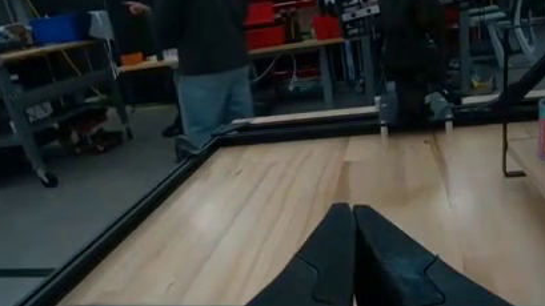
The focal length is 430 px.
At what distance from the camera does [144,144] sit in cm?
423.9

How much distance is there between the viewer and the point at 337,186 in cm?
57.6

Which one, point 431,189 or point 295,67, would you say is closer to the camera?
point 431,189

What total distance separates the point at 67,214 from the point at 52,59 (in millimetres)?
1682

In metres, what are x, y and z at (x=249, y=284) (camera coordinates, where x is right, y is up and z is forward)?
(-0.020, -0.124, 0.412)

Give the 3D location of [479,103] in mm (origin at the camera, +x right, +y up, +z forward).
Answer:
(378, 92, 753)

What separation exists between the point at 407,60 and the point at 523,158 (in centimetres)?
28.5

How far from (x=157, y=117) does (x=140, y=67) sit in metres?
1.590

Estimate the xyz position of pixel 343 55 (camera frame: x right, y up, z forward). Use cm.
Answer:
(58.7, 80.6, 351.5)

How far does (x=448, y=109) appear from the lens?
0.710 meters

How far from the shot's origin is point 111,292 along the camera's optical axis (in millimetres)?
448

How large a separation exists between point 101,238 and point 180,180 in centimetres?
18.8

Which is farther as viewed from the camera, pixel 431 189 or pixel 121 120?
pixel 121 120

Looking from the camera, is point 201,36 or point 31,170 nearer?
point 201,36

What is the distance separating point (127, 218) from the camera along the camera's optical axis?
0.573 metres

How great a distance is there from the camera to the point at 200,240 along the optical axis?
51.1cm

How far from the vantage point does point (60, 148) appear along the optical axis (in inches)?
171.62

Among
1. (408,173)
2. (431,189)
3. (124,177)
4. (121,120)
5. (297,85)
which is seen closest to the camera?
(431,189)

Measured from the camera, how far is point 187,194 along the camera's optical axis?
2.123 ft

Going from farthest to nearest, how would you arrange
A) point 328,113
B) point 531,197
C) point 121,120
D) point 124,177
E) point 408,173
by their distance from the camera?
point 121,120
point 124,177
point 328,113
point 408,173
point 531,197

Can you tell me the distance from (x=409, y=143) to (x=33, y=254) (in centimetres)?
251.2

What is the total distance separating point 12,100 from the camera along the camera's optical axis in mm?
3704

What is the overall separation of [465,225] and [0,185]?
4.273 meters
